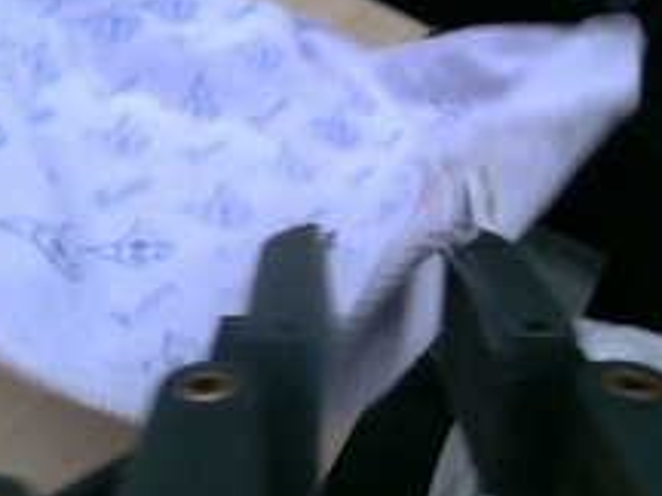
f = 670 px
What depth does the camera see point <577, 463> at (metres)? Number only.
0.07
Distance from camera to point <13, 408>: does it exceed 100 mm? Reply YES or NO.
YES
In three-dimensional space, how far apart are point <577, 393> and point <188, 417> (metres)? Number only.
0.04
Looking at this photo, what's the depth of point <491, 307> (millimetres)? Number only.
85
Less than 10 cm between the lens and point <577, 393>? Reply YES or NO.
YES
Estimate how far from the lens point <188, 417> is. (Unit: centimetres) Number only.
7
